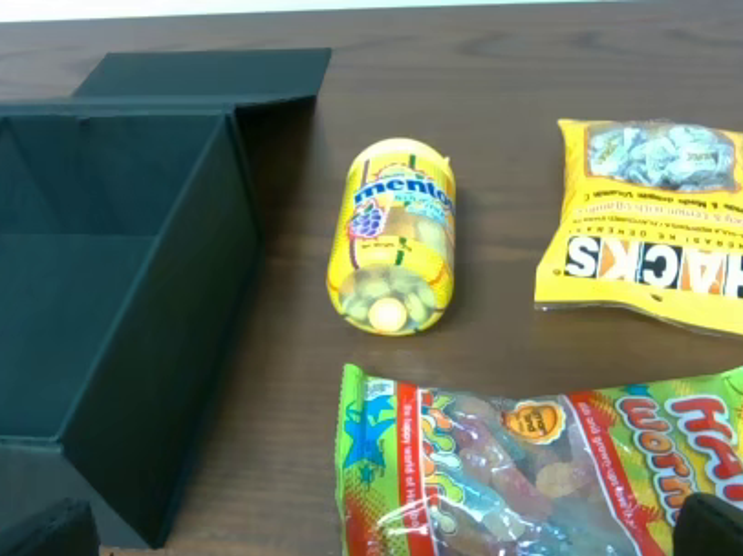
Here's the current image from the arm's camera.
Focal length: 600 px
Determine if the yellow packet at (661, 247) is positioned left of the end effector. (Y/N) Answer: N.
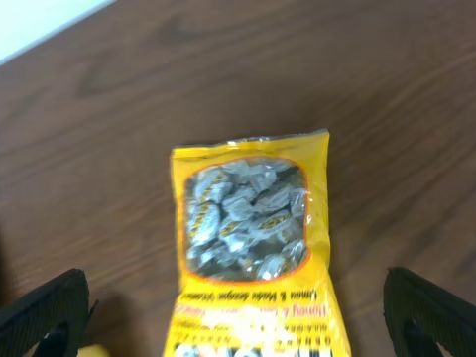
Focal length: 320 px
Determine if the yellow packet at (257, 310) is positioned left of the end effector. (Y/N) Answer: N.
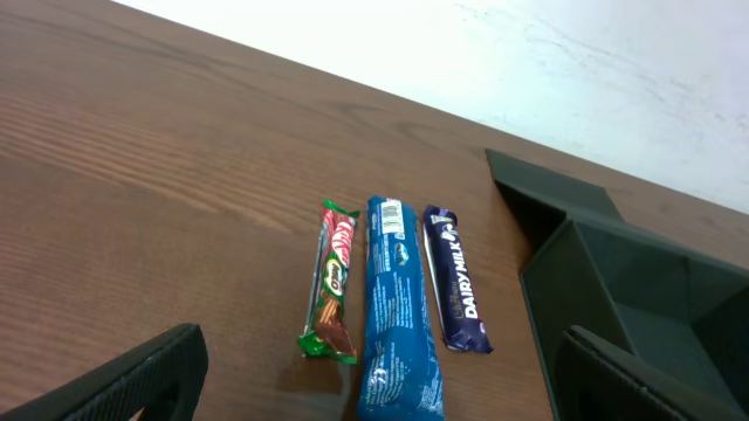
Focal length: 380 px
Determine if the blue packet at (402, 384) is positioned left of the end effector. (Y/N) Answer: N.
